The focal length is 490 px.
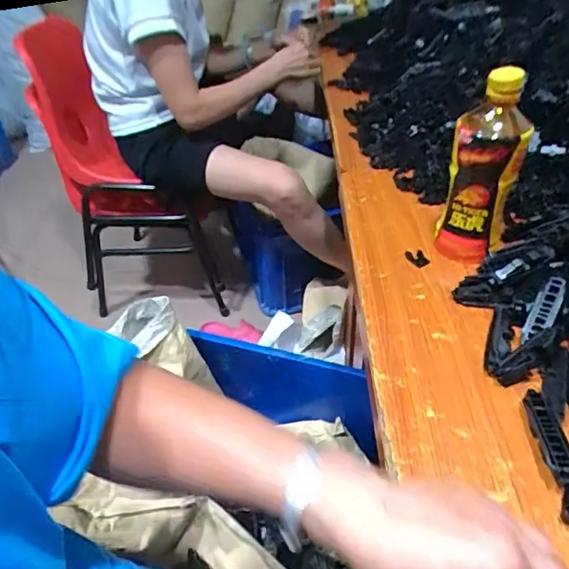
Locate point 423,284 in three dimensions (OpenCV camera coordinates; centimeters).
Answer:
(15.4, 0.0, 54.3)

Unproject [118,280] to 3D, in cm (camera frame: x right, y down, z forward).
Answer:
(-53.9, -1.3, 160.3)

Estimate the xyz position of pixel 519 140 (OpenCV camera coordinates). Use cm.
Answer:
(22.2, -13.6, 46.5)

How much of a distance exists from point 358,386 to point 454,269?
0.33 m

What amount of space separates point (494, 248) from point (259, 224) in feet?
2.58

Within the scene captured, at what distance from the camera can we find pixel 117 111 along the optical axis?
1115 mm

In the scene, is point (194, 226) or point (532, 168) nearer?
point (532, 168)

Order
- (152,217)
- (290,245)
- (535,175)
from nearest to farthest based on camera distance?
(535,175) → (152,217) → (290,245)

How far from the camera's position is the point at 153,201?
1.16 meters

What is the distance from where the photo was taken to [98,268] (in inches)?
50.83

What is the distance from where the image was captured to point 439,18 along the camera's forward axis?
947mm

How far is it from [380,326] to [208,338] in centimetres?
48.3

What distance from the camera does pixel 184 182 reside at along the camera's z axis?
3.472 feet

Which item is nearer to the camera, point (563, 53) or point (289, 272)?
point (563, 53)

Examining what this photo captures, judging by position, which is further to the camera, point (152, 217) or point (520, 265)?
point (152, 217)

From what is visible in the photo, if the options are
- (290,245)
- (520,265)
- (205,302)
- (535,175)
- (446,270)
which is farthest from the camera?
(205,302)

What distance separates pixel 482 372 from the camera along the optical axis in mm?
442

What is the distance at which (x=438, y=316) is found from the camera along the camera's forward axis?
0.50 m

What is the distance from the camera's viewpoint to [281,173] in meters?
1.00

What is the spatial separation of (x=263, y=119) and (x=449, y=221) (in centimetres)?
138.7

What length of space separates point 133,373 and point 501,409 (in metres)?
0.30

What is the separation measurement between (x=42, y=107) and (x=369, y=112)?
3.303ft

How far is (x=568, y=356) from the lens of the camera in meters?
0.43
